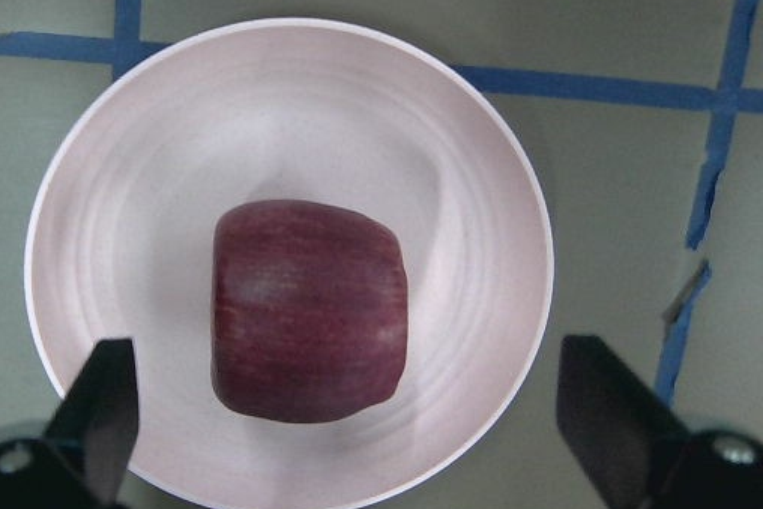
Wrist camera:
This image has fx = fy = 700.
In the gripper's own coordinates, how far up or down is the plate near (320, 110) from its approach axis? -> Move the gripper 45 mm up.
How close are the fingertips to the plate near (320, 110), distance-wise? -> About 132 mm from the plate near (320, 110).
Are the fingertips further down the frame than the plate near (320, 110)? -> Yes.
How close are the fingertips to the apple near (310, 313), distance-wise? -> About 51 mm from the apple near (310, 313).
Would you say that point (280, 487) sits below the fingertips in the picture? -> Yes.
